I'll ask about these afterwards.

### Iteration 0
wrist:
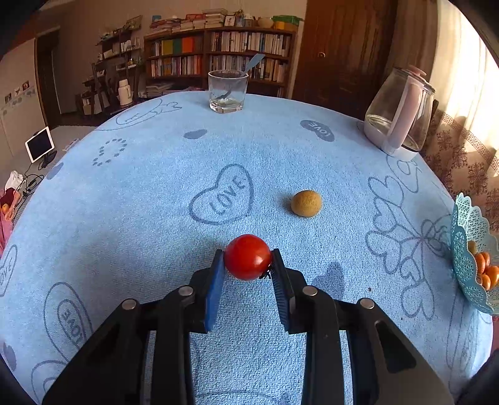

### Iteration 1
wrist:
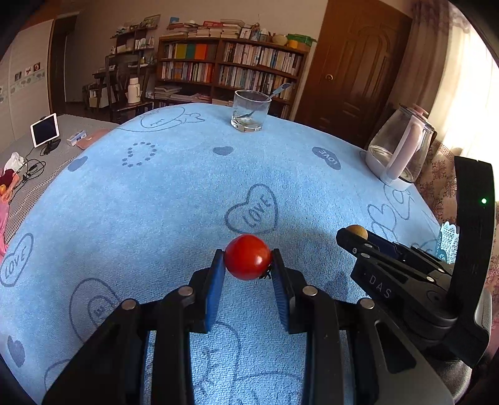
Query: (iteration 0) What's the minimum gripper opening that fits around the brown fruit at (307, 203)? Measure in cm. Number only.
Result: 3.0
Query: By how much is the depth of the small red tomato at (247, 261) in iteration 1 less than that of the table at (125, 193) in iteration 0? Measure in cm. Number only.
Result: 6.6
